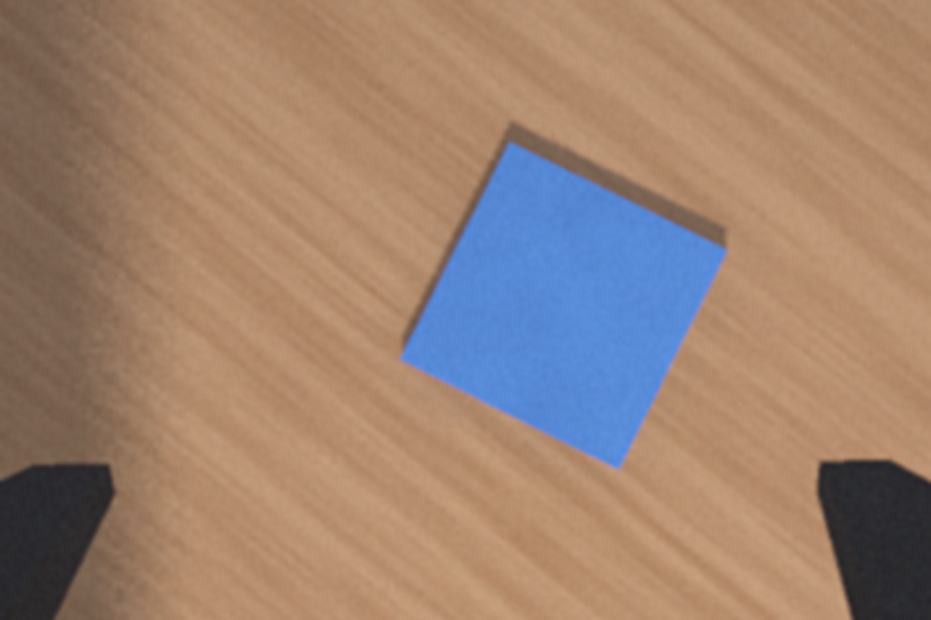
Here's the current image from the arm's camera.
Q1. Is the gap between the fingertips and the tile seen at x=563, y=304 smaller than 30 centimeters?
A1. Yes.

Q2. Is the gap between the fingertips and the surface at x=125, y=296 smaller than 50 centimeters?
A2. Yes.

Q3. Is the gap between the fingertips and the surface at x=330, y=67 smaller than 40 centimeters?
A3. Yes.

